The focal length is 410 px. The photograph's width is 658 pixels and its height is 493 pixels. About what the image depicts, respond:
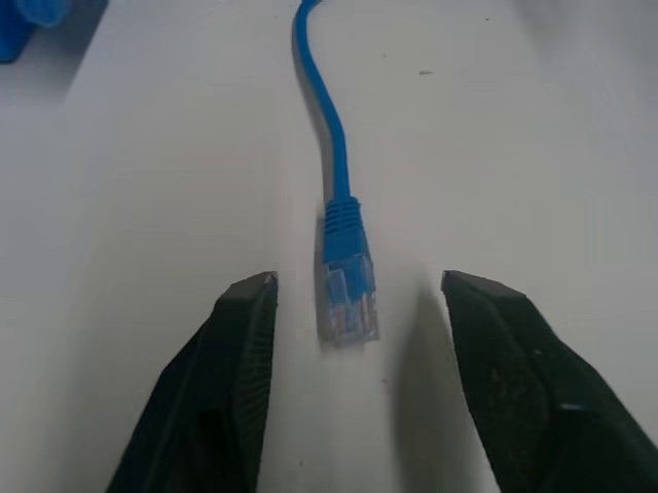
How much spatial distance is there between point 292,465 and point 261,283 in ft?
0.131

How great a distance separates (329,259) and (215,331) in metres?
0.038

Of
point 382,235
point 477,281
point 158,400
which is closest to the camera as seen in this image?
point 158,400

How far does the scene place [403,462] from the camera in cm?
8.8

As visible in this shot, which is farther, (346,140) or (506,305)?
(346,140)

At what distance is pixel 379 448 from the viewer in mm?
89

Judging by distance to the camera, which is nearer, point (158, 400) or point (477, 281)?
point (158, 400)

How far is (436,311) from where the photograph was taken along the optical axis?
107mm

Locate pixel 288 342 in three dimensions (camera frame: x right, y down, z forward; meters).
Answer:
(-0.010, 0.023, 0.099)

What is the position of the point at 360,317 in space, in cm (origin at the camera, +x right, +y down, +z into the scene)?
(0.7, 1.6, 9.5)

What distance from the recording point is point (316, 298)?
106 millimetres

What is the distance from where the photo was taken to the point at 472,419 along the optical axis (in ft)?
0.298

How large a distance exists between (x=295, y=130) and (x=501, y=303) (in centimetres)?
8.9

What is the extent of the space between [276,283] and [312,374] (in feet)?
0.079

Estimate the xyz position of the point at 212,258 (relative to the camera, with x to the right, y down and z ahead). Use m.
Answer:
(-0.031, 0.003, 0.109)

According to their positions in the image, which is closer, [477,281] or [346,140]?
[477,281]

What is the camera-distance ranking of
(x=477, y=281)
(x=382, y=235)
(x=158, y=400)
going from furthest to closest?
1. (x=382, y=235)
2. (x=477, y=281)
3. (x=158, y=400)

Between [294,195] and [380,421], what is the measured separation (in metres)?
0.067

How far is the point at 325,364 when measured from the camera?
0.097 m

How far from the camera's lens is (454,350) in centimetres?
10.1

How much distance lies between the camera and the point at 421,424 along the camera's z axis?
0.092 meters

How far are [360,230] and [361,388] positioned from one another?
39 mm

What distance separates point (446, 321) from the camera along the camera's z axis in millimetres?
105
